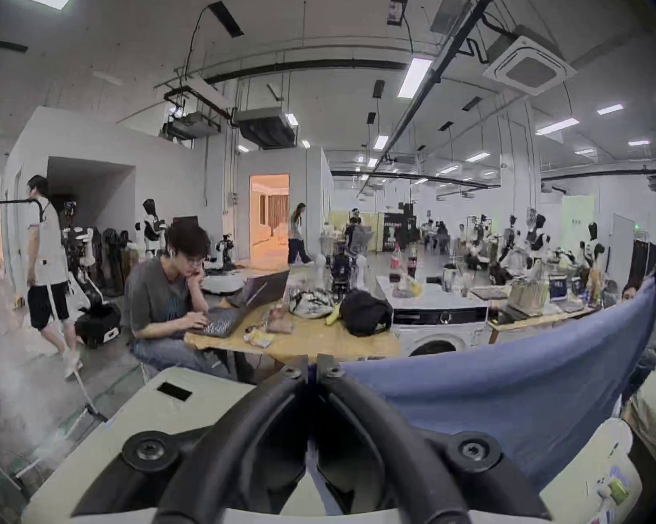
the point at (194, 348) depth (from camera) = 94.2 centimeters
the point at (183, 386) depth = 78.4 centimeters
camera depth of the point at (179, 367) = 90.1 centimeters
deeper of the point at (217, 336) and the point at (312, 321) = the point at (312, 321)
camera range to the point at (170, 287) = 101.7 centimeters
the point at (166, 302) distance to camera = 99.2 centimeters
